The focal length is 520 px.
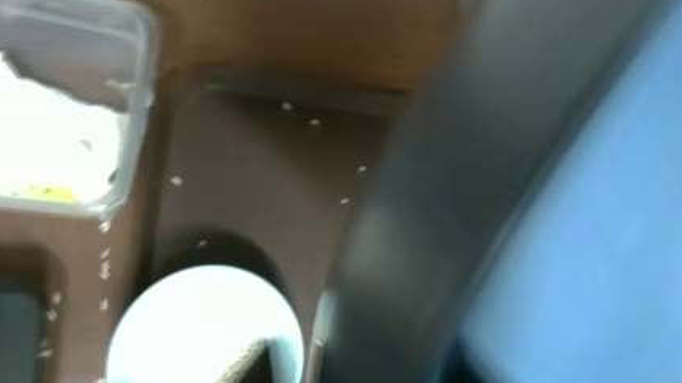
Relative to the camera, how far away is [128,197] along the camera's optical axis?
0.39 metres

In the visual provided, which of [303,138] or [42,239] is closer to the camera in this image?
[42,239]

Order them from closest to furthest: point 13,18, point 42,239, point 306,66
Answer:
point 13,18
point 42,239
point 306,66

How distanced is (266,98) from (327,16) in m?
0.10

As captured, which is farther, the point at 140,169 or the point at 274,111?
the point at 274,111

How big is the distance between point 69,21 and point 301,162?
0.624ft

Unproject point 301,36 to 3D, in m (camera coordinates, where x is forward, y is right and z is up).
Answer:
(0.454, -0.034, 0.137)

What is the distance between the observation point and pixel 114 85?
1.300 feet

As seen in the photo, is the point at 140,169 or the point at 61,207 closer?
the point at 61,207

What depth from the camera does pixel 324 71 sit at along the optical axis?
0.45 metres

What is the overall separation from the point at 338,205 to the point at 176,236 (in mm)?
127

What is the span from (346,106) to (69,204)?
22.4 cm

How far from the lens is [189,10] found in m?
0.43

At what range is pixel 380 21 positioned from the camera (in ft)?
1.58

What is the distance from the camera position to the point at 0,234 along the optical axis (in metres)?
0.36

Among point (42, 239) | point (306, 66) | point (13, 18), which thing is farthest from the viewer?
point (306, 66)

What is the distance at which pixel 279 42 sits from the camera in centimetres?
44.7

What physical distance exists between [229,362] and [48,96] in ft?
0.73

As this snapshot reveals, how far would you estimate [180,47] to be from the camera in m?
0.42

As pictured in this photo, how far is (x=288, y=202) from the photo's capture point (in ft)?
1.37

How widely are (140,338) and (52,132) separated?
5.92 inches

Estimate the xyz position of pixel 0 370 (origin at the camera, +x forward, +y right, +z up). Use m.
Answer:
(0.343, -0.219, -0.115)

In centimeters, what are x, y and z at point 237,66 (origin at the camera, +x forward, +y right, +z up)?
(43.3, -8.5, 10.4)
